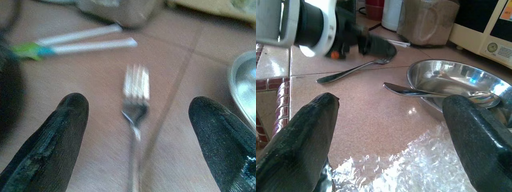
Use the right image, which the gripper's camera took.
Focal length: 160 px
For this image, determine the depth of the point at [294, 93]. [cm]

21.0cm

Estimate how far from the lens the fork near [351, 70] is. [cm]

27.0cm

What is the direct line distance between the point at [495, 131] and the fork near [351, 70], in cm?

23.7cm

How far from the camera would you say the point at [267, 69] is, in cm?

25.1cm

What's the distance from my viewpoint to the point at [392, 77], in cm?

27.3cm

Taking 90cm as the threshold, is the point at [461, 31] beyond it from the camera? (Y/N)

N

